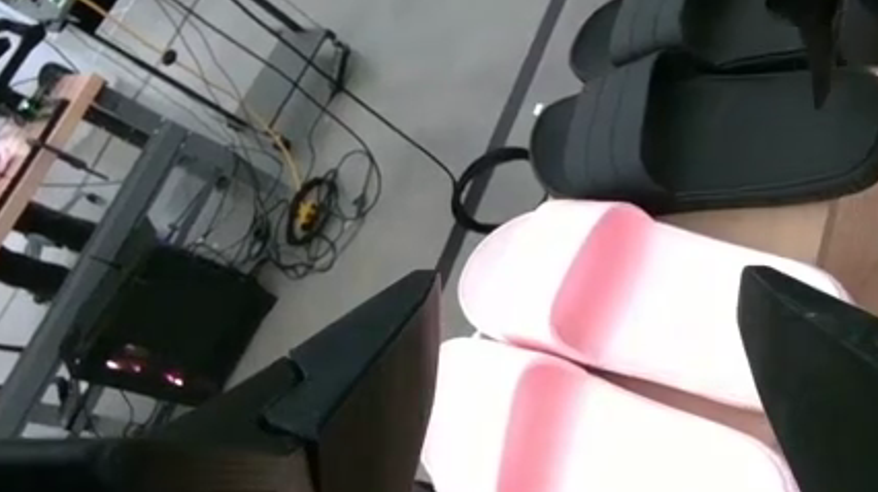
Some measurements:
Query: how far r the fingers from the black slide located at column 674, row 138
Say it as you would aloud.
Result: thirty-two centimetres
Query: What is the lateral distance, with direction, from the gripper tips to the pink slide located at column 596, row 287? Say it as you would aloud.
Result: three centimetres right
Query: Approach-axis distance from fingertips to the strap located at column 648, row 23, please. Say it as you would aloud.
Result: thirty-six centimetres
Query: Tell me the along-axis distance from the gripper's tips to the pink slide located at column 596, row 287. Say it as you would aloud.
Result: twenty-four centimetres
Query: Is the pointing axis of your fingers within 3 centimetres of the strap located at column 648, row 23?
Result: no
